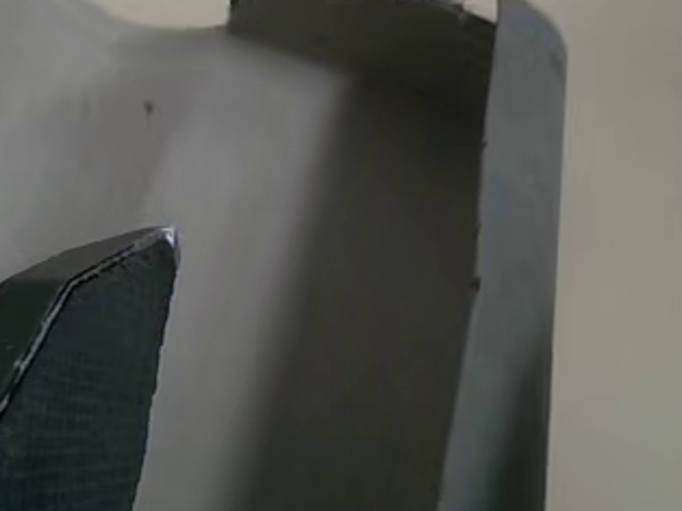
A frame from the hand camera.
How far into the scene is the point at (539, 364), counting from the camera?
I'd say 9.5 centimeters.
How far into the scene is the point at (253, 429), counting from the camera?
I'd say 11.2 centimeters.
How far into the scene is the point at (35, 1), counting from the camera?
I'd say 13.8 centimeters.
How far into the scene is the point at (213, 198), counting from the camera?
I'd say 12.9 centimeters.
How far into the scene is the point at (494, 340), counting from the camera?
I'd say 9.3 centimeters.
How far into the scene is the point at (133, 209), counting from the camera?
I'd say 12.6 centimeters.
